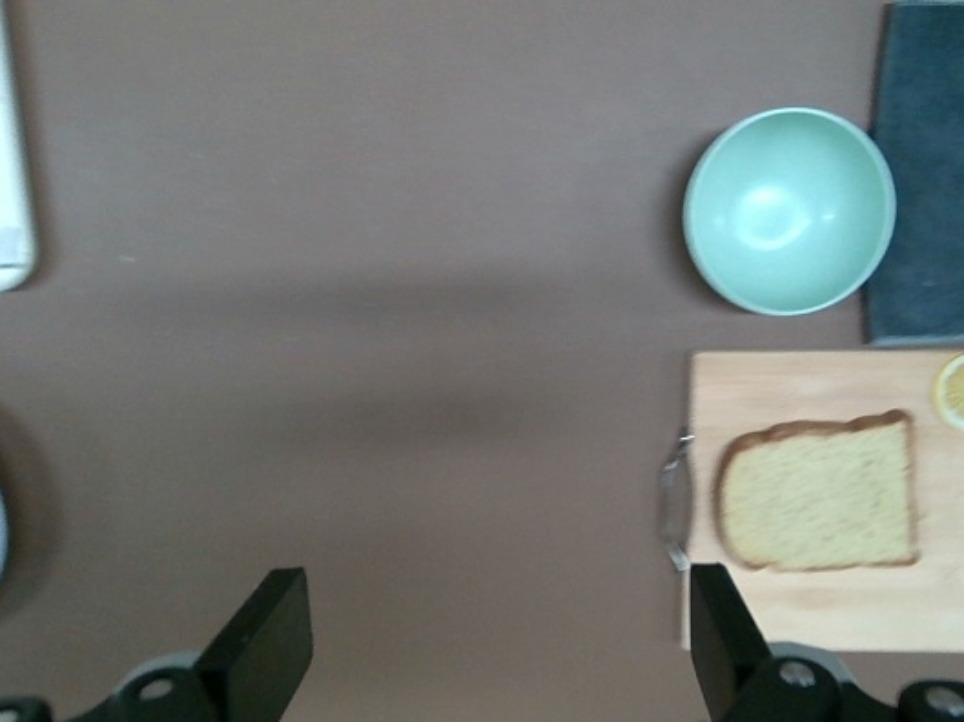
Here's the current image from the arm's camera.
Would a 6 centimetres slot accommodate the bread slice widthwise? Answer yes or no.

no

